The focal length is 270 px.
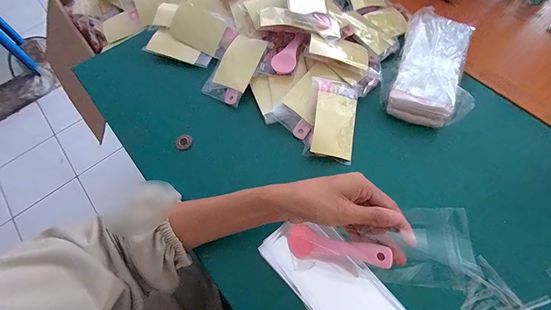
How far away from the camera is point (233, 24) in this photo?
44.8 cm

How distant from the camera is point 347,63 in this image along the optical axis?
0.402m

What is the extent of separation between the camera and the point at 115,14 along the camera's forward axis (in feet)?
1.897

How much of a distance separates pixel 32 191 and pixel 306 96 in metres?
1.651

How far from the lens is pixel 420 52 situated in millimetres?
409

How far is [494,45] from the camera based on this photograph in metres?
0.457

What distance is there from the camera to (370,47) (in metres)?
0.425

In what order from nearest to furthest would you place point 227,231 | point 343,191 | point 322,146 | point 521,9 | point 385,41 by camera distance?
1. point 343,191
2. point 227,231
3. point 322,146
4. point 385,41
5. point 521,9

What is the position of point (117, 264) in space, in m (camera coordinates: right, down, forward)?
(-0.160, 0.111, 0.274)

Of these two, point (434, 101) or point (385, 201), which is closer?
point (385, 201)

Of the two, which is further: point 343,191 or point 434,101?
point 434,101

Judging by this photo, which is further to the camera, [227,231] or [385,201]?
[227,231]

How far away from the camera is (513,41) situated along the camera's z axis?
0.460m

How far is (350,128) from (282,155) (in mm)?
104

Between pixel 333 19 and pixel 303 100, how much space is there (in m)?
0.140

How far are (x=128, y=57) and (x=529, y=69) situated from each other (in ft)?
2.190

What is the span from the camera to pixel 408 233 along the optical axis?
0.255m

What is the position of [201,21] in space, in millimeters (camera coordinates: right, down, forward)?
(-125, -228, 459)

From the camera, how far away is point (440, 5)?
0.513 meters

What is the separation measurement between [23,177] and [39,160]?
0.104 metres

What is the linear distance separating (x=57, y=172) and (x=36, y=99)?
474 millimetres

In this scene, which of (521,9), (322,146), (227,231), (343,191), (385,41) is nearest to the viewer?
(343,191)

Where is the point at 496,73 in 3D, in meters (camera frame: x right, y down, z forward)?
(0.354, -0.131, 0.433)
